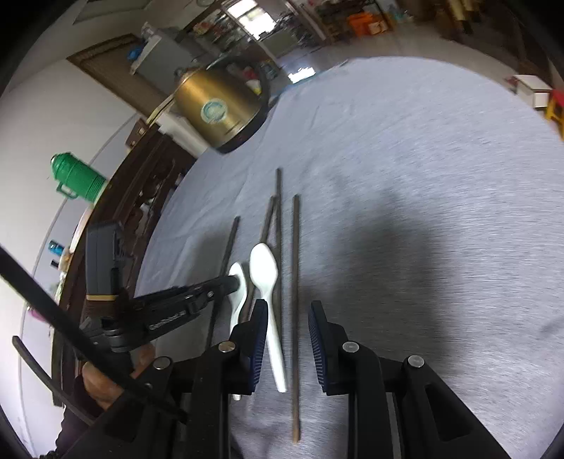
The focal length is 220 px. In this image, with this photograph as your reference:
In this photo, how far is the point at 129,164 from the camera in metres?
0.539

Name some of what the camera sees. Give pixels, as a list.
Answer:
- green flask (75, 178)

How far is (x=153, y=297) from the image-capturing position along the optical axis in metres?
0.166

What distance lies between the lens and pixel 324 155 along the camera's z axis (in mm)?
244

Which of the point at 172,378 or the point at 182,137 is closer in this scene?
the point at 172,378

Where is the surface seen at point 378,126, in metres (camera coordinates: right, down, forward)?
(0.112, -0.146, 0.213)

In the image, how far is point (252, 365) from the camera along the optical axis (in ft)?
0.244

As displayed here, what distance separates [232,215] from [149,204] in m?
0.481

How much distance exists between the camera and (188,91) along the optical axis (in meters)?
0.322

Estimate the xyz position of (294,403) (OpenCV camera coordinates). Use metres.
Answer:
(0.007, 0.123, 0.142)

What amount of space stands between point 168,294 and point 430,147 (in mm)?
290

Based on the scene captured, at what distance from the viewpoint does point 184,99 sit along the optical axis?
0.332 m

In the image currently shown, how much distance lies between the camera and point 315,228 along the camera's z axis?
0.675 ft

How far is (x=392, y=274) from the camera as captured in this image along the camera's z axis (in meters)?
0.145

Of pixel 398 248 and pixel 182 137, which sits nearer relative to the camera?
pixel 398 248

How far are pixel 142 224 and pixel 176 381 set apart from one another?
0.652 metres

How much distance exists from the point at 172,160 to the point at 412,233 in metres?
0.856

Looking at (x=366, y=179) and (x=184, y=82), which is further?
(x=184, y=82)
